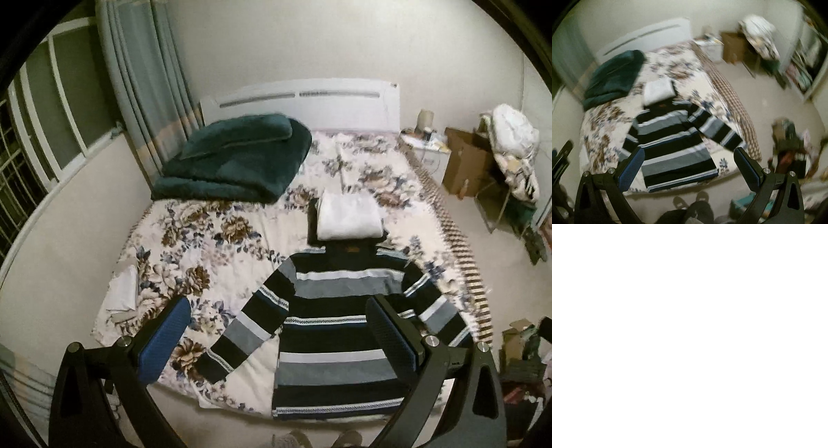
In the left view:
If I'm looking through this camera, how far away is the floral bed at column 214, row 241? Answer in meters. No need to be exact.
Approximately 0.91 meters.
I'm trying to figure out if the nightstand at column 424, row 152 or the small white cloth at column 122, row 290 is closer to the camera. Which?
The small white cloth, by the look of it.
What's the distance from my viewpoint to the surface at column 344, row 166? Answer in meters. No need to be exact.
Approximately 1.12 meters.
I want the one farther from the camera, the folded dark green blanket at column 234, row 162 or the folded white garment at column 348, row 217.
the folded dark green blanket
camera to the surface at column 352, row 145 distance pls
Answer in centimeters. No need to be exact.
Looks like 129 centimeters.
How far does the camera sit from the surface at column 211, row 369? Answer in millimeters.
I'd estimate 575 millimeters.
